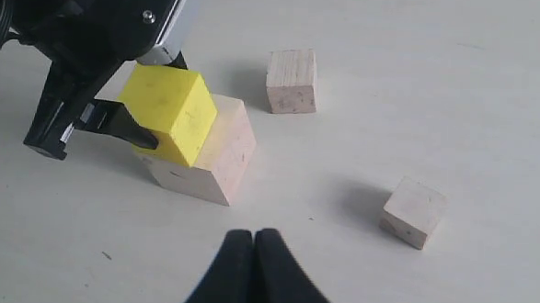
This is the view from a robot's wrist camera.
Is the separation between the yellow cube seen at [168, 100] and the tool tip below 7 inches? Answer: Nope.
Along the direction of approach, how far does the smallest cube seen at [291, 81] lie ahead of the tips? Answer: 35.6 centimeters.
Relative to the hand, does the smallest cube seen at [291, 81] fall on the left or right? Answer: Right.
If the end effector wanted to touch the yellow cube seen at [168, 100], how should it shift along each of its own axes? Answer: 6.2 centimeters to the left; 2.6 centimeters down; 25.1 centimeters forward.
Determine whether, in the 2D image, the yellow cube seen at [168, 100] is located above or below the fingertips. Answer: Above.
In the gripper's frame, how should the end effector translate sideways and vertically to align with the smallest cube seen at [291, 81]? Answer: 4.7 centimeters to the right; 3.5 centimeters down.
